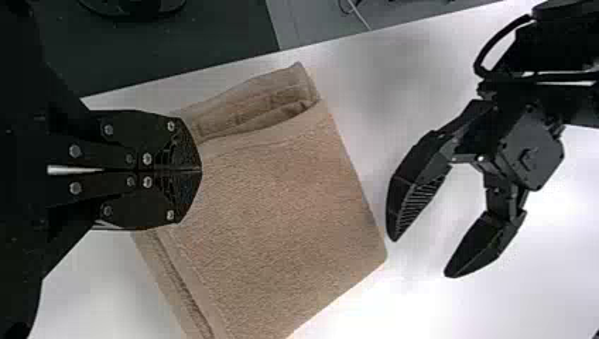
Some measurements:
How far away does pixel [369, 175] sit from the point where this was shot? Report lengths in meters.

0.33 meters

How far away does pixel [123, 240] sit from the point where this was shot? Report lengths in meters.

0.22 meters

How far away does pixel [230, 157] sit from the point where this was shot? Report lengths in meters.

0.24 meters

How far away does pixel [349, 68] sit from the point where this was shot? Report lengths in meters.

0.32 meters

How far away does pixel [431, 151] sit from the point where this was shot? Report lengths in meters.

0.24 meters

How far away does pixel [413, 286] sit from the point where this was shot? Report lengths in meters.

0.36 meters

